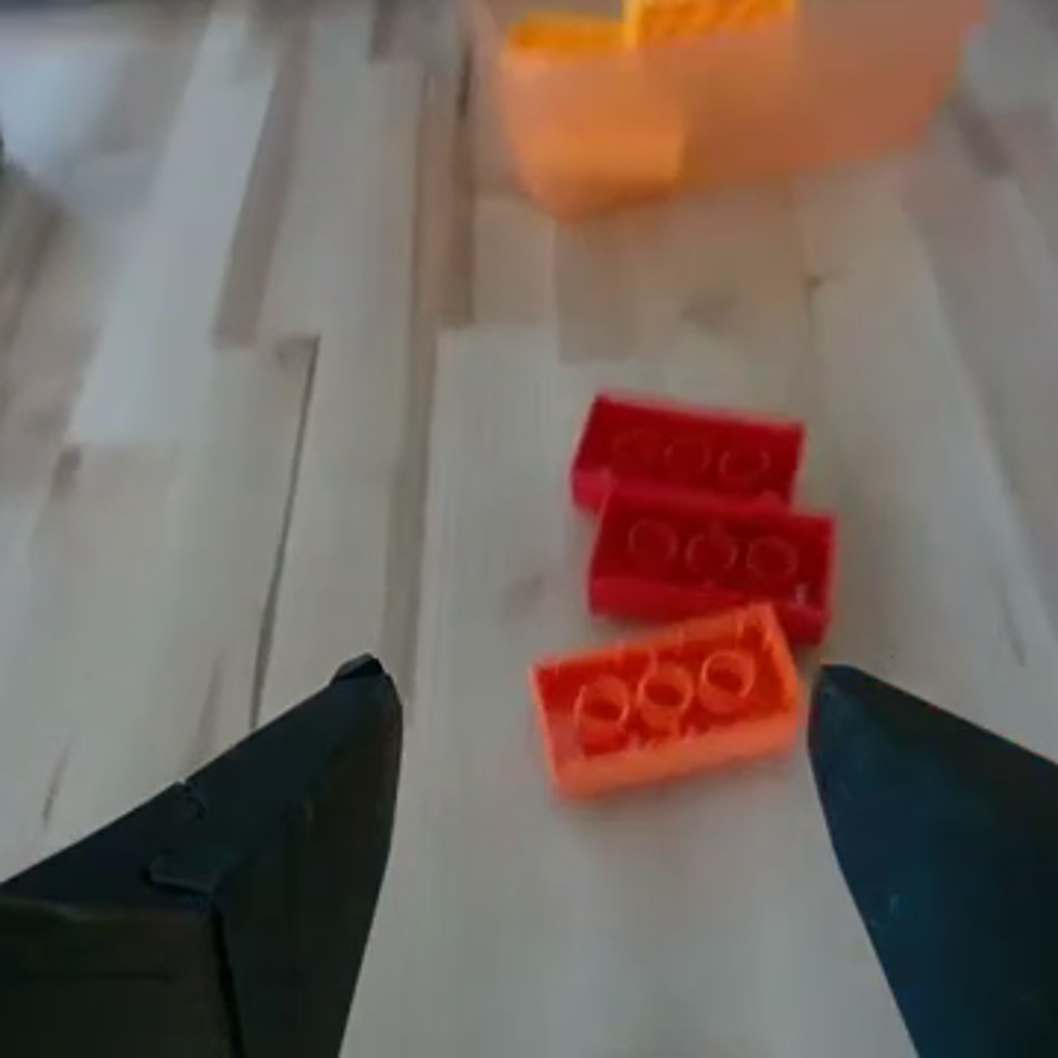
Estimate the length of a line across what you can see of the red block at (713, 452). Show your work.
Real size: about 6.5 cm
Edge pixels: (577, 452), (800, 452)
Size in pixels = 800 - 577 = 223 px
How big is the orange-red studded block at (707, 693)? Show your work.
Real size: about 6.5 cm
Edge pixels: (542, 734), (796, 671)
Size in pixels = sqrt((796 - 542)^2 + (734 - 671)^2) = 262 px
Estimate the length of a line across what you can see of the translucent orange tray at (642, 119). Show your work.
Real size: about 17.0 cm
Edge pixels: (498, 108), (936, 108)
Size in pixels = 936 - 498 = 438 px
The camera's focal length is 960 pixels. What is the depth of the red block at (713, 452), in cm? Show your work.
Depth = focal length * real size / size in pixels = 960 * 6.5 / 223 = 28.0 cm
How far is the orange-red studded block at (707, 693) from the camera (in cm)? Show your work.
Depth = focal length * real size / size in pixels = 960 * 6.5 / 262 = 23.8 cm
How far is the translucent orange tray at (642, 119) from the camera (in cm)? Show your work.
Depth = focal length * real size / size in pixels = 960 * 17.0 / 438 = 37.3 cm
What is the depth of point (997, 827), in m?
0.07
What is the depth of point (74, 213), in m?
0.40
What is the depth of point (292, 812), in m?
0.07
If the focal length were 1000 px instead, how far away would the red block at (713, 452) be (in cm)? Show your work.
Depth = focal length * real size / size in pixels = 1000 * 6.5 / 223 = 29.1 cm
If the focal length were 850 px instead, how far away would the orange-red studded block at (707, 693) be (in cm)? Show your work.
Depth = focal length * real size / size in pixels = 850 * 6.5 / 262 = 21.1 cm
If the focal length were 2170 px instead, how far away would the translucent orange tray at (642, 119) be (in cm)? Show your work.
Depth = focal length * real size / size in pixels = 2170 * 17.0 / 438 = 84.2 cm
